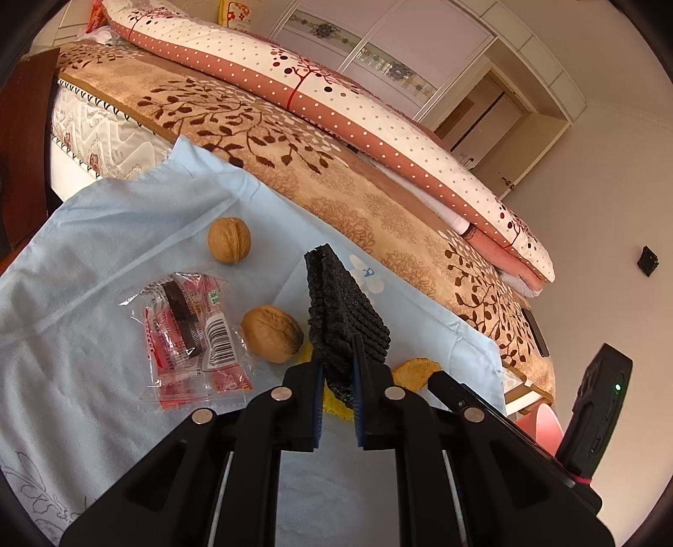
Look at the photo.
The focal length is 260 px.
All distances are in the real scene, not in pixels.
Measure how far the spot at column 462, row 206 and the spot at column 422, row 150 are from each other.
6.1 inches
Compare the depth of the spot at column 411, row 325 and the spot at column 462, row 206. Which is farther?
The spot at column 462, row 206
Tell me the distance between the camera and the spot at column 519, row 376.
17.9 inches
